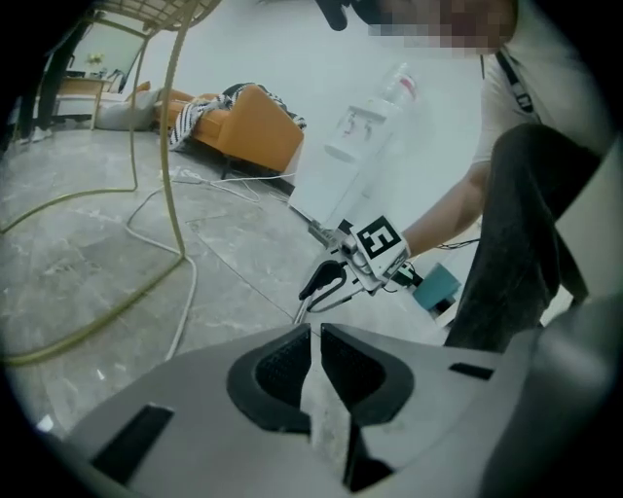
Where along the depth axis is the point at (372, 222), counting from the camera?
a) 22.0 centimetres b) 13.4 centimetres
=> a
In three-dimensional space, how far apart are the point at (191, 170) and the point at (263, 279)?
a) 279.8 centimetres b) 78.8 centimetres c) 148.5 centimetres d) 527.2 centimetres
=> b
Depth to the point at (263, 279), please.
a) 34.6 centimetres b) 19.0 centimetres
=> a
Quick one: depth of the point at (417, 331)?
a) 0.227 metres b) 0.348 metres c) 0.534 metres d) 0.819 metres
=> c
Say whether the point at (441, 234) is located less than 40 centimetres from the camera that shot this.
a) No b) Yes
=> b
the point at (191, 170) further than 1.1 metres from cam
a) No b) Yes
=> a
